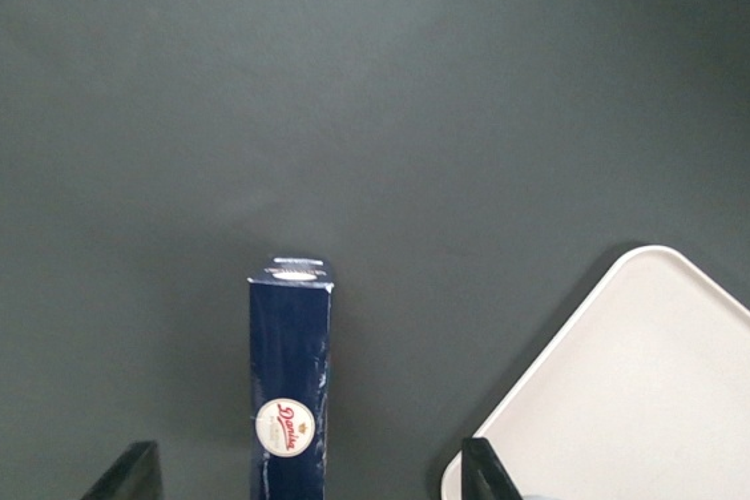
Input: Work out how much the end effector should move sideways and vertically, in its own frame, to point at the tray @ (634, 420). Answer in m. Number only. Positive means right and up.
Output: 0.235, -0.096
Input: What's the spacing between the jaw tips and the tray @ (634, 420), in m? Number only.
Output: 0.330
